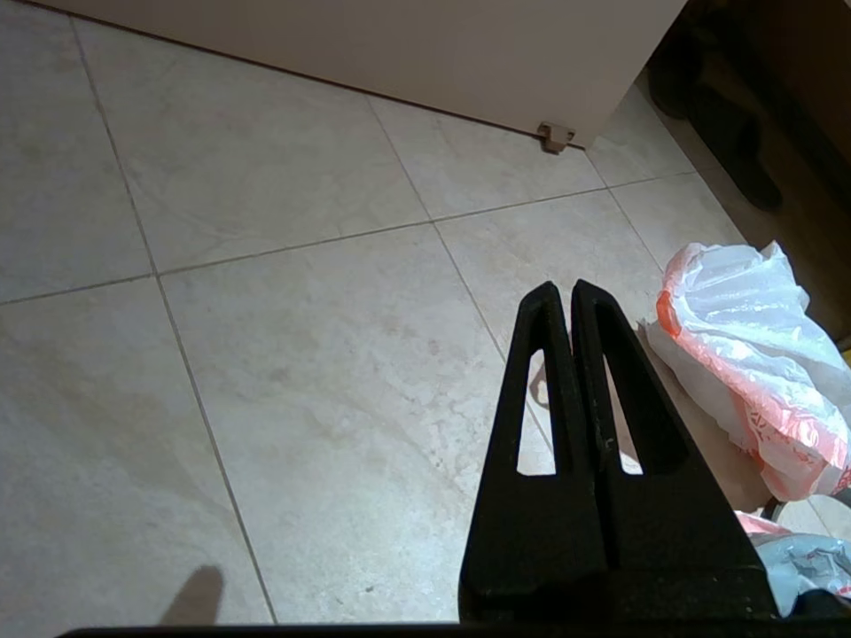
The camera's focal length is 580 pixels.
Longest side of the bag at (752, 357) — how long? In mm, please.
291 millimeters
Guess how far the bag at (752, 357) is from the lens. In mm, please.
491 millimeters
